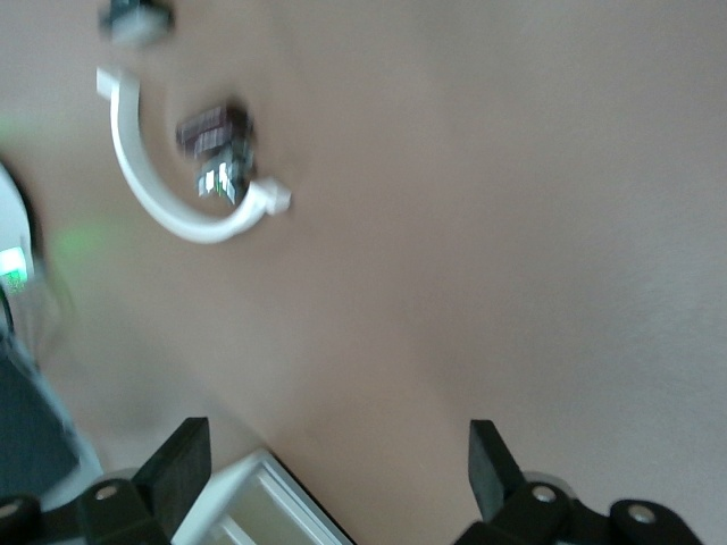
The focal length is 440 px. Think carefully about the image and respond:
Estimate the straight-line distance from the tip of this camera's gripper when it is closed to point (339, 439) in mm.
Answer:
329

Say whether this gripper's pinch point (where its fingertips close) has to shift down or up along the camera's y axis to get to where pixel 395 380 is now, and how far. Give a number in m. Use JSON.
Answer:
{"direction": "down", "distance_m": 0.033}

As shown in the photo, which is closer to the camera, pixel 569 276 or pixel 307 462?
pixel 569 276

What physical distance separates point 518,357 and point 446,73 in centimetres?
21.4

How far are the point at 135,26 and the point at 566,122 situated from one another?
1.065 feet

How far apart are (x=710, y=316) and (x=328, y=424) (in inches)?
13.68

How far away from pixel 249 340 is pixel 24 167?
1.077ft

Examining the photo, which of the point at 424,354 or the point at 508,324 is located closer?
the point at 508,324

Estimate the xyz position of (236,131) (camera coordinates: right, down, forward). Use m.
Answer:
(-0.101, -0.113, 0.340)

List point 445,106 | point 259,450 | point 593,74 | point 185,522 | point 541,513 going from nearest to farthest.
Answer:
point 541,513 < point 593,74 < point 445,106 < point 185,522 < point 259,450

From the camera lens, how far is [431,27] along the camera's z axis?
0.897ft

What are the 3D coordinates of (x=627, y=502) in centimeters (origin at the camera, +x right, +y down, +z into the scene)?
(6.0, 5.2, 10.0)

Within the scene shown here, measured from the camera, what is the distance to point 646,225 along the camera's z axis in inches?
10.64

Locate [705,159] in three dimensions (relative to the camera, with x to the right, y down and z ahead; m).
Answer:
(0.190, -0.066, 0.245)

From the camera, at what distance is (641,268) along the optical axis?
28.2 cm

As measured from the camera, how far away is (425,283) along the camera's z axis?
0.350m

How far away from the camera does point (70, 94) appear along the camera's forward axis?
1.380 ft

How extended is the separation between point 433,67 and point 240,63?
0.152 meters

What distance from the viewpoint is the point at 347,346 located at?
412 mm

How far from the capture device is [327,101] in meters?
0.320

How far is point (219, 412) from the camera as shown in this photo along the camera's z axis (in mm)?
541

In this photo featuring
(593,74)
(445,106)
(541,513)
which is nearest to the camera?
(541,513)

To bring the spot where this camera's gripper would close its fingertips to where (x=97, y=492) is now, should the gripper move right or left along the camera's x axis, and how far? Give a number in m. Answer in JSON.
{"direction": "left", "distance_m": 0.054}

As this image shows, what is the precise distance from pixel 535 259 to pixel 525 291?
2.6 cm

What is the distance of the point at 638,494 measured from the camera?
351 mm

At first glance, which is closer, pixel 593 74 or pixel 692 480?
pixel 593 74

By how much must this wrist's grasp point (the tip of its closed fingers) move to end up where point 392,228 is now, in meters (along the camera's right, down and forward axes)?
(0.030, -0.100, 0.178)
